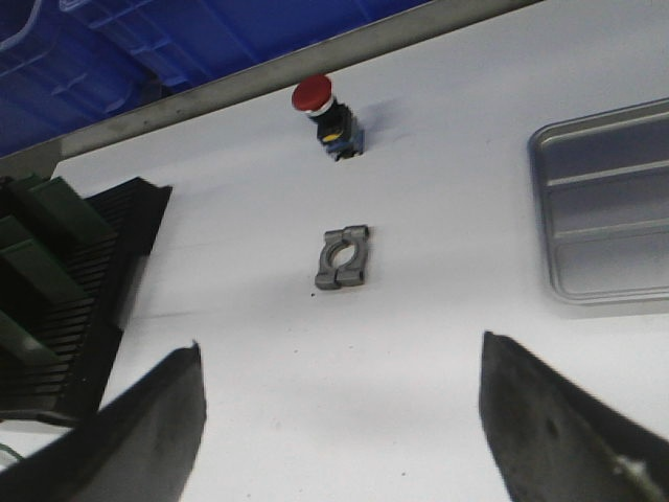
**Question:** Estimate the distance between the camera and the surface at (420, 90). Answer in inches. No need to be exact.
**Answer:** 19 in or so.

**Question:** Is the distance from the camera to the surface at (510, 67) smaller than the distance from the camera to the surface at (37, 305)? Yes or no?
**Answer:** yes

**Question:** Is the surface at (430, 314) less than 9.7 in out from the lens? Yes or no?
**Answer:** no

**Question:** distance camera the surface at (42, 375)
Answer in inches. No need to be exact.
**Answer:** I'd say 19 in.

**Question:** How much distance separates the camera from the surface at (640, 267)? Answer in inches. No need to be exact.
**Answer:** I'd estimate 12 in.

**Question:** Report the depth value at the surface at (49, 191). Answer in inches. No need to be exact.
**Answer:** Close to 21 in.

